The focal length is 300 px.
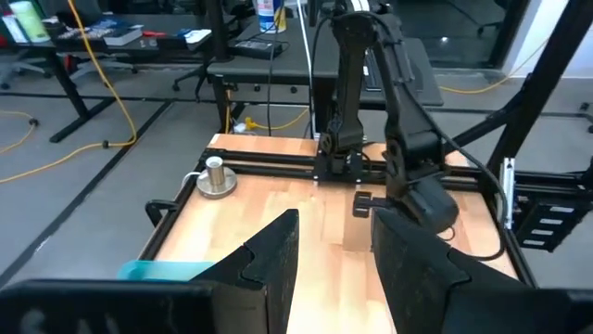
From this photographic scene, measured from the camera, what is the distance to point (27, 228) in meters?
1.820

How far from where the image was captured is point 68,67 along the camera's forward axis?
11.452 feet

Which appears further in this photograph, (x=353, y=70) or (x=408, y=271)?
(x=353, y=70)

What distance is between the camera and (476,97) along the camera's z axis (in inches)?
113.22

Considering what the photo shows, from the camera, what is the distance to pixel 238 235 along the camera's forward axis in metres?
0.666

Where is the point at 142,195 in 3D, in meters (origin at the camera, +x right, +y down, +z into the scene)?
(-1.063, 0.170, 2.018)

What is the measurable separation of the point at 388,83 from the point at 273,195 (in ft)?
1.343

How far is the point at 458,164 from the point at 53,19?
9.441ft

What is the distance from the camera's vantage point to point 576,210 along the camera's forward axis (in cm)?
71.3

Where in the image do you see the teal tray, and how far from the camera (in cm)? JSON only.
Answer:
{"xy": [167, 272], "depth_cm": 54.8}

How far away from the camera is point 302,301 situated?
548mm

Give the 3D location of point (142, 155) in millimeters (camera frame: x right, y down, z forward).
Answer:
(-1245, -117, 2365)

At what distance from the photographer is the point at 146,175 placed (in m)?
2.172

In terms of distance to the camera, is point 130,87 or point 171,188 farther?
point 130,87

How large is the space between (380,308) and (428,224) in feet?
0.642

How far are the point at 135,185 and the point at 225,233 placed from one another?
174.0cm

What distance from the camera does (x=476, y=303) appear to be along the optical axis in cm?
4.9

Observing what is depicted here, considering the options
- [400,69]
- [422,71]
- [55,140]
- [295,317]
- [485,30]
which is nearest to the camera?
[400,69]
